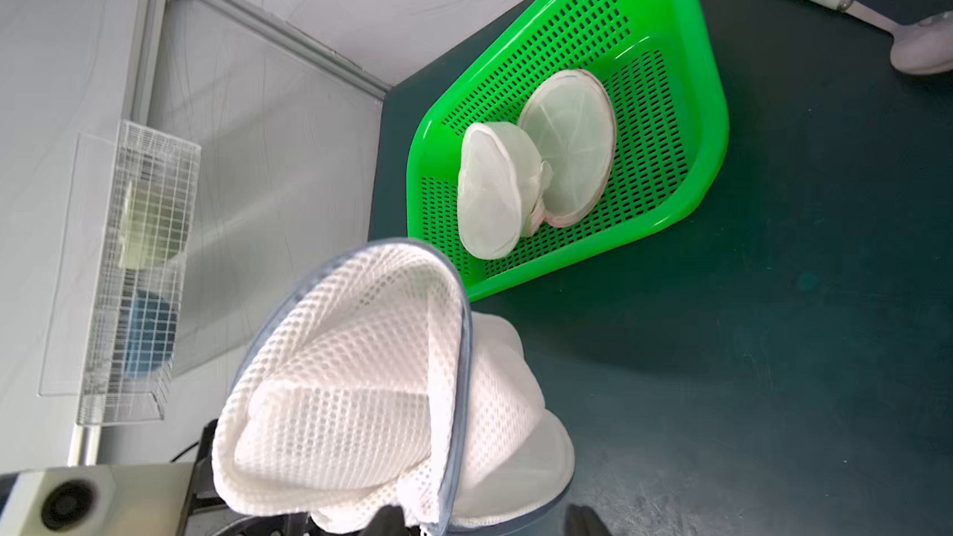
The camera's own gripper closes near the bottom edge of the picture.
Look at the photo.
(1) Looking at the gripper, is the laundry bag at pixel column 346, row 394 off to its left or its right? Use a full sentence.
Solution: The side of the gripper that the laundry bag at pixel column 346, row 394 is on is the left.
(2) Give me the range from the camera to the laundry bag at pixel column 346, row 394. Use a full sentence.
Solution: Seen from the camera, the laundry bag at pixel column 346, row 394 lies at a depth of 147 millimeters.
